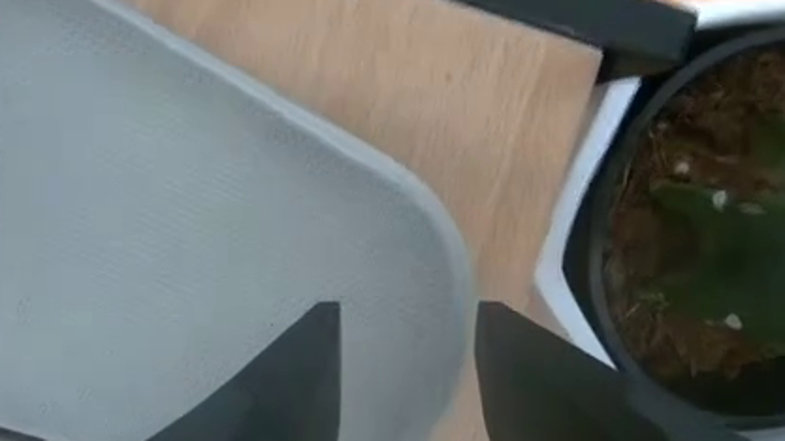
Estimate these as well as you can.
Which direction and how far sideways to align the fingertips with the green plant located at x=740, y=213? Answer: Maybe 0.079m to the right.
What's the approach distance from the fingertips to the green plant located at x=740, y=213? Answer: Around 0.038m to go.
